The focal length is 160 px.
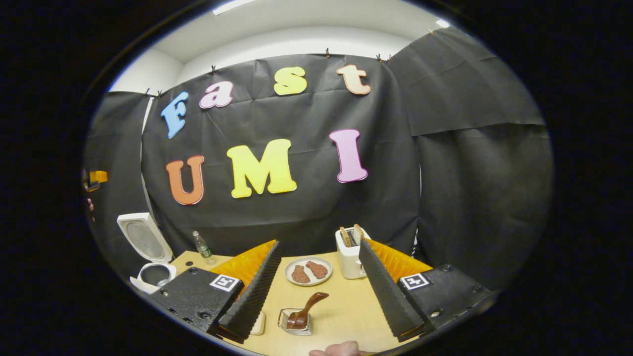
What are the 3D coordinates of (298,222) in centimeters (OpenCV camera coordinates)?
(-9.7, 24.0, 80.2)

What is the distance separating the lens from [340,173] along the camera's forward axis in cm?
83.6

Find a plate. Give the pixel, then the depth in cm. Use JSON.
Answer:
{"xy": [308, 271], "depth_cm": 56.6}

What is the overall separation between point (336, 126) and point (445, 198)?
772mm

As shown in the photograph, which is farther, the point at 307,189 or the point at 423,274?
the point at 307,189

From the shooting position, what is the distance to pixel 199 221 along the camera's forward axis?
72.4 cm

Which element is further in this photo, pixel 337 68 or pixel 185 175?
pixel 337 68

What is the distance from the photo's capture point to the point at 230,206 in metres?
0.76

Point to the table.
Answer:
[346,311]

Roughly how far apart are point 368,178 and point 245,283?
0.86 meters

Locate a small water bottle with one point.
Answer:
[201,246]

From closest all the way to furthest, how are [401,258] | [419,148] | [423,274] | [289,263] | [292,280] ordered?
1. [423,274]
2. [401,258]
3. [292,280]
4. [289,263]
5. [419,148]

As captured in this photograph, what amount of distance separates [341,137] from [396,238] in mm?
790

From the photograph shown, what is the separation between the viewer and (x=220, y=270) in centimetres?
7.6

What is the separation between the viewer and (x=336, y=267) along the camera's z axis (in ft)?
1.92

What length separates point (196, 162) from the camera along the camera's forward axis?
28.31 inches

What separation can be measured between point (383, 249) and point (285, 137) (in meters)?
0.82

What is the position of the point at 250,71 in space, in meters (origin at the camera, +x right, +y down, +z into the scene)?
(-0.454, -0.843, 0.750)

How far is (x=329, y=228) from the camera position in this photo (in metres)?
0.83

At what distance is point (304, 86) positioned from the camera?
0.83 metres
